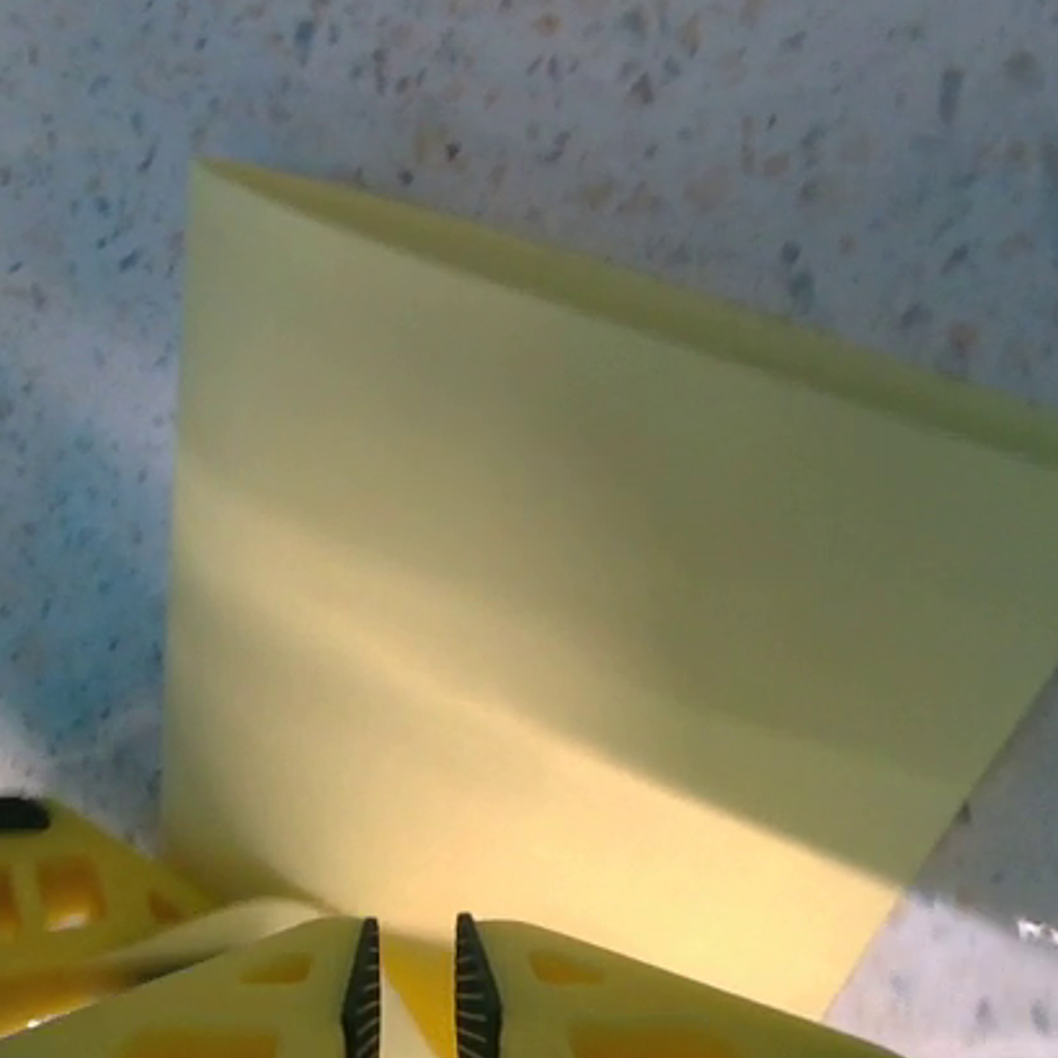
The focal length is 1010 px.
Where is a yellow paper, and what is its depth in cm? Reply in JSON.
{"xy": [615, 607], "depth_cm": 10.6}
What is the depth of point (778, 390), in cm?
9.0
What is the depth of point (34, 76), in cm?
13.6
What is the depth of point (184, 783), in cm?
15.9
